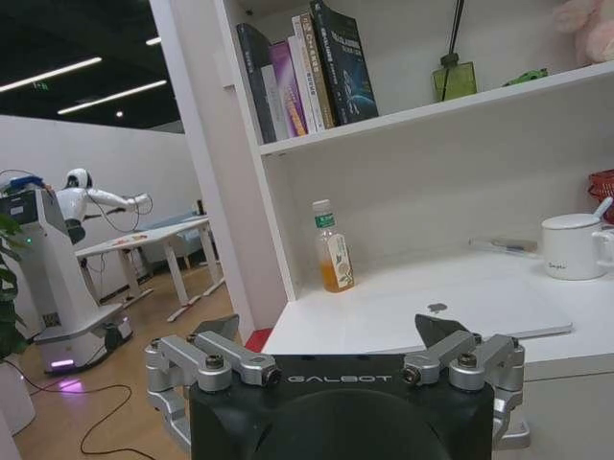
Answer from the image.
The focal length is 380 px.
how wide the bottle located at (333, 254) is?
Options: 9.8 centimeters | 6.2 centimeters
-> 6.2 centimeters
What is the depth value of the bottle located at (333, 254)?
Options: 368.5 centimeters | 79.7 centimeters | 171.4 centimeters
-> 79.7 centimeters
